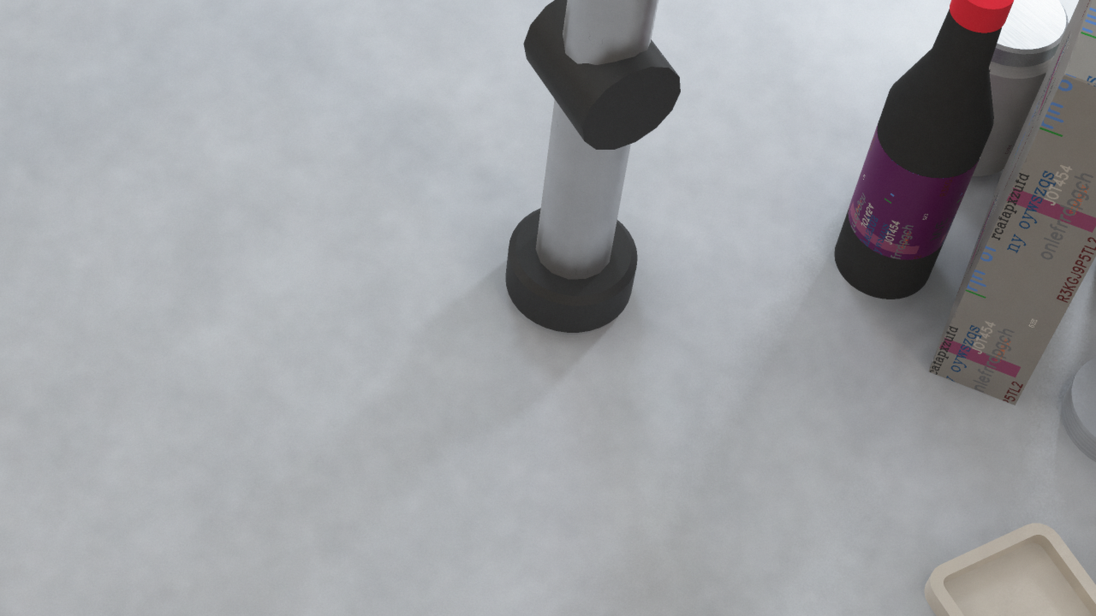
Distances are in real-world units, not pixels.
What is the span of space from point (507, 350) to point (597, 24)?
0.24 metres

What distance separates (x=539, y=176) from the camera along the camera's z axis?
3.703 ft

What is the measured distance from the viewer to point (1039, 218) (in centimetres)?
93.5

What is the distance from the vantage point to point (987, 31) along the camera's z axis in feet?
3.05

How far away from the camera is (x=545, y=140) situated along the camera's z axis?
3.761ft

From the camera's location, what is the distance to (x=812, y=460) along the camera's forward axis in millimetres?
1023

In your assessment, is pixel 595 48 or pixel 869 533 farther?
pixel 869 533

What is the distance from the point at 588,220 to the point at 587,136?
0.09m

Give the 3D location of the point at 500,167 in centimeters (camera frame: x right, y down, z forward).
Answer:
(-3.0, -8.8, 113.0)

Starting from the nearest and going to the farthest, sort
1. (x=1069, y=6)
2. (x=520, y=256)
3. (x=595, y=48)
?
1. (x=595, y=48)
2. (x=520, y=256)
3. (x=1069, y=6)

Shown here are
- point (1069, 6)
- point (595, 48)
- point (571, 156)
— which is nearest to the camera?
point (595, 48)

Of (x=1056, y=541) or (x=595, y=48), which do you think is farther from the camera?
(x=1056, y=541)

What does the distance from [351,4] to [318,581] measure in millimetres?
426

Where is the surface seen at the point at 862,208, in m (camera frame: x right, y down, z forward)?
(0.183, -0.058, 1.053)

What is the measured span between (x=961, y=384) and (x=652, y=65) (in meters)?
0.30

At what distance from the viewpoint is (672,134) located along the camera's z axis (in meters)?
1.16

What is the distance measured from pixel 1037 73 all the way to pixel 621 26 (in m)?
0.33

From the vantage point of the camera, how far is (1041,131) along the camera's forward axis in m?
0.89

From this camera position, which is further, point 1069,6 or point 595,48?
point 1069,6

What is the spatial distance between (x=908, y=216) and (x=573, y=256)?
193 mm

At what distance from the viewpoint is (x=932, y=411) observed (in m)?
1.05

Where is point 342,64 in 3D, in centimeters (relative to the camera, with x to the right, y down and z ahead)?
(-13.3, -15.8, 117.0)

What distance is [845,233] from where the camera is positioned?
3.560 feet
